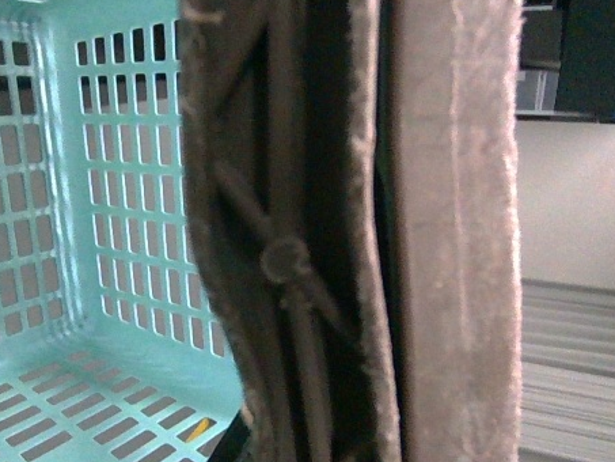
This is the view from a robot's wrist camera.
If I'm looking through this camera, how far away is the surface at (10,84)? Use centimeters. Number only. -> 30
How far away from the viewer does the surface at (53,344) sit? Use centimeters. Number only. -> 34
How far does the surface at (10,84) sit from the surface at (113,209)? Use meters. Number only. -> 0.09
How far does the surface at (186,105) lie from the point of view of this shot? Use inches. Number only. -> 3
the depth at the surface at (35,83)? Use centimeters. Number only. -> 32
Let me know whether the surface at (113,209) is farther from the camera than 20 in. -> No
